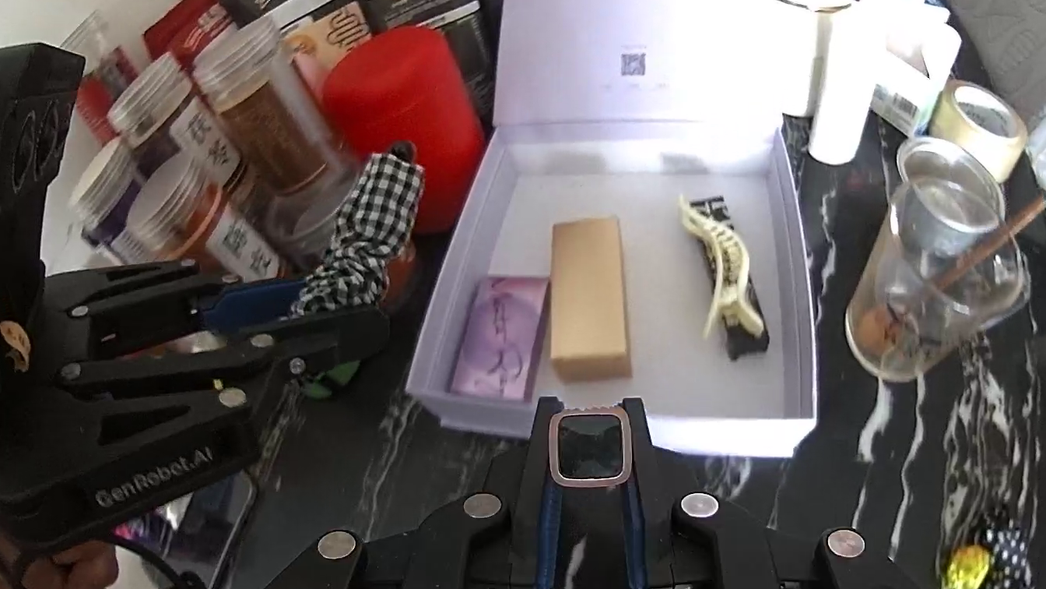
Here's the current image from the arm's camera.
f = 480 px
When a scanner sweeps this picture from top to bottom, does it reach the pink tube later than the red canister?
yes
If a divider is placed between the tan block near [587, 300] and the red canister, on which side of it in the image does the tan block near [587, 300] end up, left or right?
right
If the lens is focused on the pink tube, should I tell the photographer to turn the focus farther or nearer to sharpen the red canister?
farther
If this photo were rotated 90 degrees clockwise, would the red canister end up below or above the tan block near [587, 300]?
above
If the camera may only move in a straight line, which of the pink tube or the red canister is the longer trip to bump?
the red canister
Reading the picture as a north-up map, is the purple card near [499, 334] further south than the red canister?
yes
